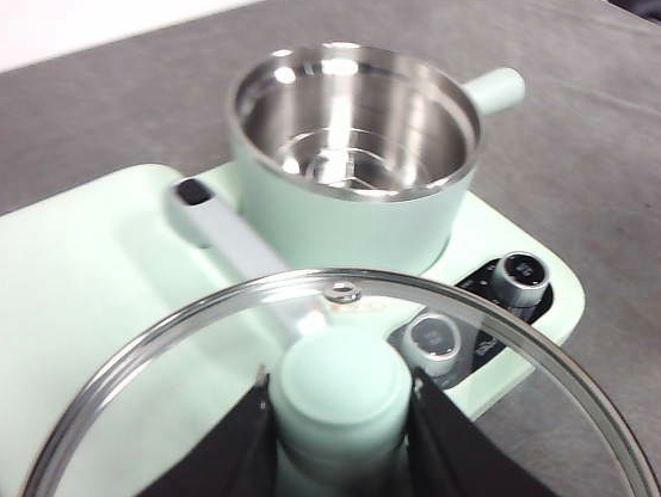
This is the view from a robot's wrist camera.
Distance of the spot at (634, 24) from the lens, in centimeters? The camera is 76.2 cm from the spot at (634, 24).
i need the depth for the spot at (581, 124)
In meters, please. 0.590 m from the camera.
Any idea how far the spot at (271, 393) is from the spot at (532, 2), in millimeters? About 833 mm apart.
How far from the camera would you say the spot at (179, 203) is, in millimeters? Depth: 293 mm.
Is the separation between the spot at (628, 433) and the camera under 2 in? No.
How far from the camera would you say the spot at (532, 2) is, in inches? 30.8 in or so.
